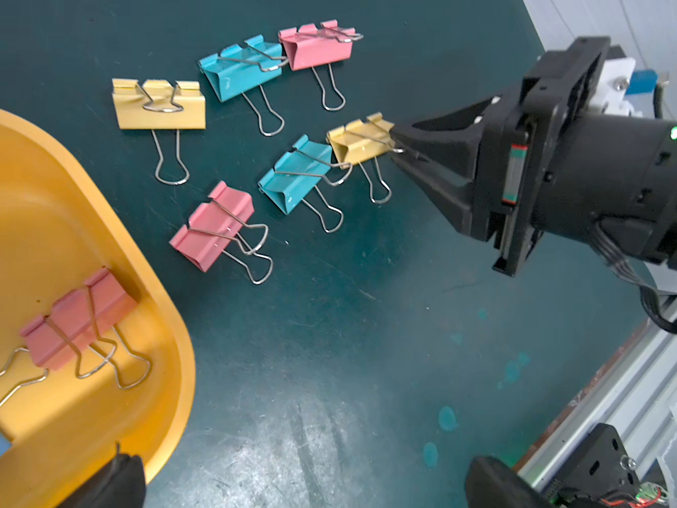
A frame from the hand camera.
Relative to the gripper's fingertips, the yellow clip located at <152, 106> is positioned 8.7 cm to the left, 8.3 cm up and 15.4 cm forward.
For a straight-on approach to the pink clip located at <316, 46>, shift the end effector 0.7 cm to the right and 11.7 cm up.
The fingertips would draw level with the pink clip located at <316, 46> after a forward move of 22.5 cm.
